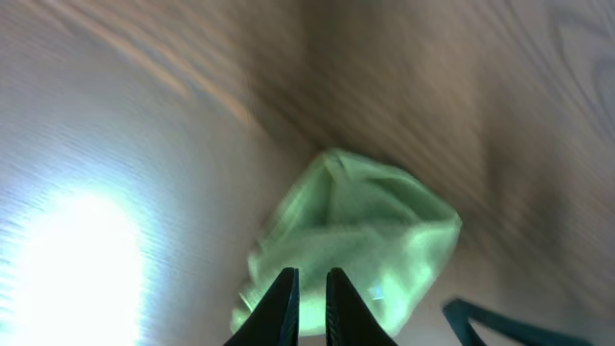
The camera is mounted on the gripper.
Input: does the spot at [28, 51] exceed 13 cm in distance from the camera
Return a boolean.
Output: True
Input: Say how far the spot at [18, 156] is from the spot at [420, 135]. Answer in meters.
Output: 0.288 m or so.
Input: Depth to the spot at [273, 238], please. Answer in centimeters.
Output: 24.5 cm from the camera.
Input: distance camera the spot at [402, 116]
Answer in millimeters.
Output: Its depth is about 269 mm.
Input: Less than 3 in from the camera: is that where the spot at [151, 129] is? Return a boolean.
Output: False
